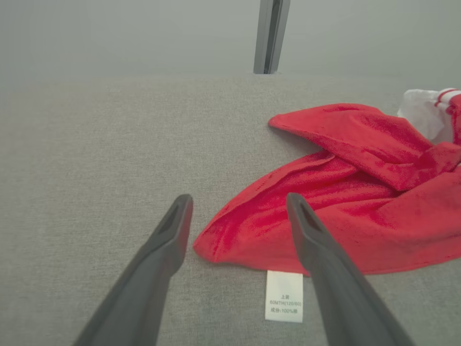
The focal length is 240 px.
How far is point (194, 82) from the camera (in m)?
0.36
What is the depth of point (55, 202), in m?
0.20
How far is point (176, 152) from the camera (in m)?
0.24
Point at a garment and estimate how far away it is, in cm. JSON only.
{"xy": [420, 201], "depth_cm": 17.6}
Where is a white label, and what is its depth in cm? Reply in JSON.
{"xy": [284, 284], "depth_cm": 16.9}
